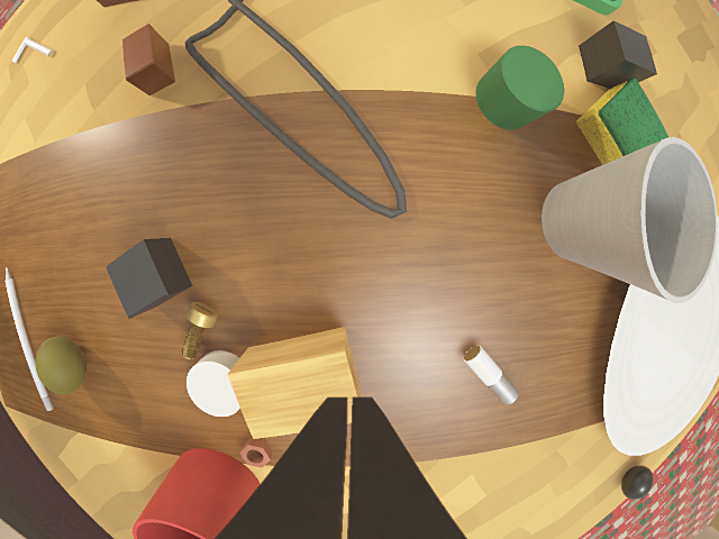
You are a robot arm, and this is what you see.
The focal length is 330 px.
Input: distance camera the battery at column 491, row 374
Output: About 0.195 metres
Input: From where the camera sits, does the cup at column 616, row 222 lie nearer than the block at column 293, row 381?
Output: Yes
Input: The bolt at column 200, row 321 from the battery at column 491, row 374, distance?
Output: About 0.182 metres
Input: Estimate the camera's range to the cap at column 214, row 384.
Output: About 0.182 metres
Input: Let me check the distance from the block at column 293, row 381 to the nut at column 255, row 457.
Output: About 0.101 metres
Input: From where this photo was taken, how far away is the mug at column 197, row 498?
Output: About 0.157 metres
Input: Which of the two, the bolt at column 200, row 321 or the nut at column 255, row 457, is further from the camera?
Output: The nut
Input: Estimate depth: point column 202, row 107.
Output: About 0.181 metres
